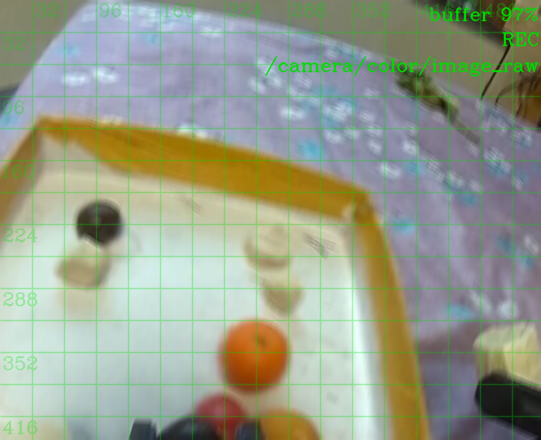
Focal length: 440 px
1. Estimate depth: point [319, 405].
In this image, the depth of point [319, 405] is roughly 21.4 cm.
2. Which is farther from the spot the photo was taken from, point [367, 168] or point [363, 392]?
Between point [367, 168] and point [363, 392], the object deeper in the scene is point [367, 168].
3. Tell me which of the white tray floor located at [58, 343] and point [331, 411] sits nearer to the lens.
Out of the white tray floor located at [58, 343] and point [331, 411], closest to the camera is the white tray floor located at [58, 343].
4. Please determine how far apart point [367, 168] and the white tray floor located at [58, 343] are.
The distance of point [367, 168] from the white tray floor located at [58, 343] is about 31.5 cm.
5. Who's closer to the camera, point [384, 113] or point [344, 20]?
Between point [384, 113] and point [344, 20], the one more in the foreground is point [384, 113].
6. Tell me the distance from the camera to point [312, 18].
The image puts point [312, 18] at a depth of 124.3 cm.
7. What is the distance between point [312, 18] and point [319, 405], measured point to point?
The estimated distance from point [319, 405] to point [312, 18] is 126.2 cm.
